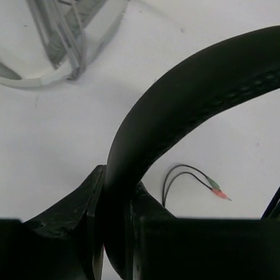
> What depth does the camera see the spot at pixel 275,61 at (cm)? Return JSON.
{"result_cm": 8.0}
> closest to cam between the spot at pixel 19,161 and the headband located at 225,70? Return JSON.
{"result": "headband located at 225,70"}
> Guess how far the spot at pixel 1,163 is from the lens. [cm] Return JSON.
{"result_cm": 35.2}
